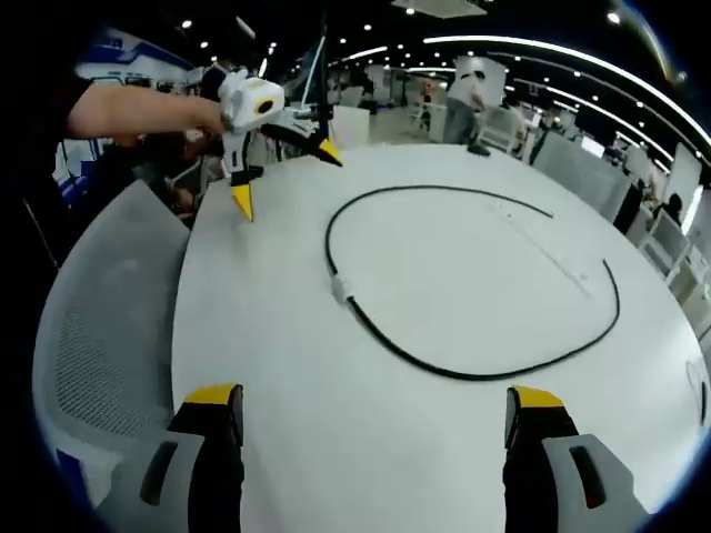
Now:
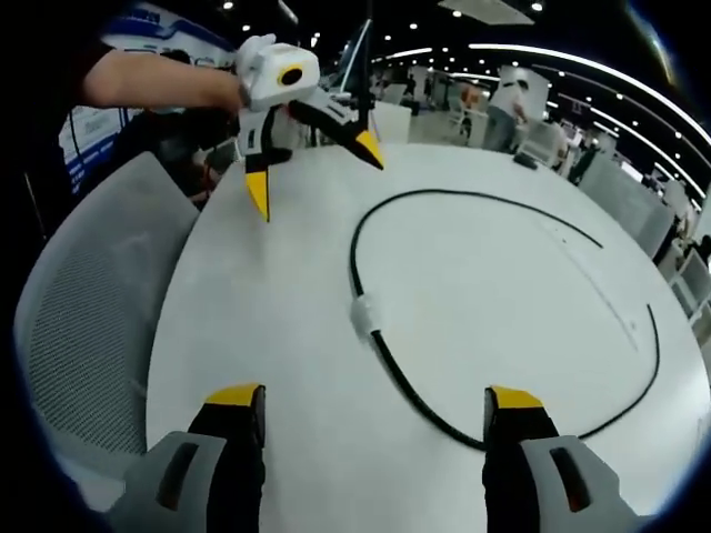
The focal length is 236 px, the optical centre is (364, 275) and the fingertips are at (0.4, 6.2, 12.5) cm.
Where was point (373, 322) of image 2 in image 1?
[347, 291]
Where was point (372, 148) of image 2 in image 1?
[334, 154]
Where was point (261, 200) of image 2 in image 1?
[246, 206]
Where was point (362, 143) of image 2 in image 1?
[325, 150]
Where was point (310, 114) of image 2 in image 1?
[278, 132]
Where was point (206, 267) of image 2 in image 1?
[207, 271]
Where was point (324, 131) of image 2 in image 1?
[291, 143]
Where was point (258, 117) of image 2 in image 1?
[239, 139]
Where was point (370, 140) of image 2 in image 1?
[332, 147]
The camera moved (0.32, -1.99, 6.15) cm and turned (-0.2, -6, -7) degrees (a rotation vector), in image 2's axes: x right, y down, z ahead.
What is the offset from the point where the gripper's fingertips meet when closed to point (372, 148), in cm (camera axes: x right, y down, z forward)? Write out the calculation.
Match in image 1: (334, 154)
Lens distortion: small
Without the rotation = (334, 154) rotated by (0.2, 6, 7) degrees = (374, 152)
Parallax in y = 152 - 148 = 4 px, too small to triangulate
Depth: about 23.5 cm
Right of the camera: about 0.9 cm
Down from the camera: about -14.2 cm
From the fingertips = (right, down, depth) - fingertips = (0.9, -14.2, 23.5) - (0.4, 6.2, 12.5) = (0.5, -20.4, 11.0) cm
Between the fingers? no
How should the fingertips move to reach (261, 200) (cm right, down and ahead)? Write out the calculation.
Match in image 1: (246, 206)
Lens distortion: too large to triangulate
Depth: about 19.3 cm
Right of the camera: about -9.4 cm
Down from the camera: about -6.9 cm
From the fingertips = (right, down, depth) - fingertips = (-9.4, -6.9, 19.3) - (0.4, 6.2, 12.5) = (-9.8, -13.1, 6.8) cm
Between the fingers? no
